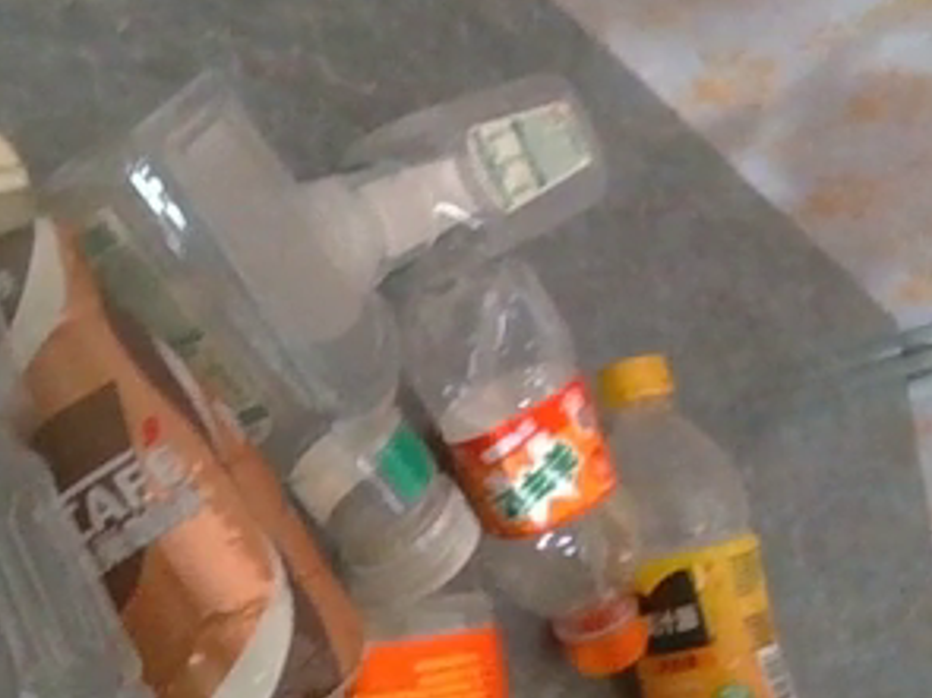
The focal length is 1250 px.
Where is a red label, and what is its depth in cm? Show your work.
Position in the image: (535, 475)
Edge pixels: (516, 419), (565, 518)
Span in the image = sqrt((565 - 516)**2 + (518 - 419)**2) = 110 px
Real span ~ 3.8 cm
Depth = focal length * real span / span in the image = 1250 * 3.8 / 110 = 43.2 cm
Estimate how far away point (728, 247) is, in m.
0.723
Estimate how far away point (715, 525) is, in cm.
48.2
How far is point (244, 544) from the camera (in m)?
0.294
